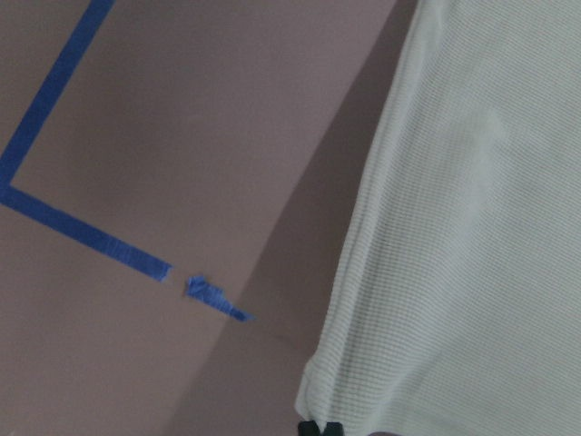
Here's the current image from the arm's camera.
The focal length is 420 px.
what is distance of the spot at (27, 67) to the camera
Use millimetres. 206 mm.
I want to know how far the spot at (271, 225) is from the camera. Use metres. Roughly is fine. 0.22 m.
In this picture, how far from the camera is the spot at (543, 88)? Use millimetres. 234 mm.
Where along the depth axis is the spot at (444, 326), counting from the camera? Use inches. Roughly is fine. 9 in.
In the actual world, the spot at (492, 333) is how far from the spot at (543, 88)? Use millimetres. 138 mm.
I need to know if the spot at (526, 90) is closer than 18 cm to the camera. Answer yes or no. No.
